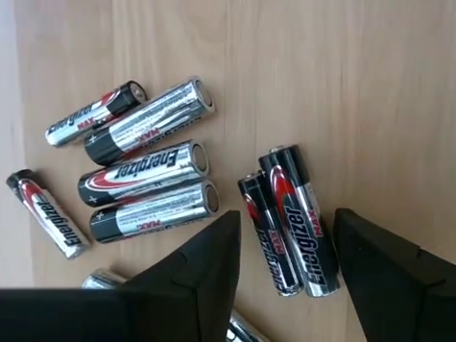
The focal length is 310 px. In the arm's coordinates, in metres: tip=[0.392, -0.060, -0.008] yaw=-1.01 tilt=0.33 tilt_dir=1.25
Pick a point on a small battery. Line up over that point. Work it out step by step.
Small battery: pixel (183, 105)
Going straight down, the gripper lands at: (293, 226)
Gap right in the image ≈ -0.036 m
Gap up in the image ≈ 0.043 m
Image right, in the arm's axes = (cos(yaw), sin(yaw)) = (cos(-1.01), sin(-1.01)) = (0.532, -0.847)
Image up, in the arm's axes = (-sin(yaw), cos(yaw)) = (0.847, 0.532)
Move = gap right · image right + gap up · image up = -0.036 · (0.532, -0.847) + 0.043 · (0.847, 0.532) = (0.017, 0.053) m
New position = tip + move = (0.392, -0.060) + (0.017, 0.053) = (0.409, -0.007) m
Length of the move = √(0.017² + 0.053²) = 0.056 m
Lined up before the move (within 0.02 m)? 0.056 ≥ 0.02, so no
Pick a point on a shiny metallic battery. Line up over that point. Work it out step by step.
Shiny metallic battery: pixel (173, 165)
Going straight down, the gripper lands at: (293, 226)
Gap right in the image ≈ -0.039 m
Gap up in the image ≈ 0.022 m
Image right, in the arm's axes = (cos(yaw), sin(yaw)) = (cos(-1.01), sin(-1.01)) = (0.532, -0.847)
Image up, in the arm's axes = (-sin(yaw), cos(yaw)) = (0.847, 0.532)
Move = gap right · image right + gap up · image up = -0.039 · (0.532, -0.847) + 0.022 · (0.847, 0.532) = (-0.002, 0.045) m
New position = tip + move = (0.392, -0.060) + (-0.002, 0.045) = (0.390, -0.015) m
Length of the move = √((-0.002)² + 0.045²) = 0.045 m
Lined up before the move (within 0.02 m)? 0.045 ≥ 0.02, so no
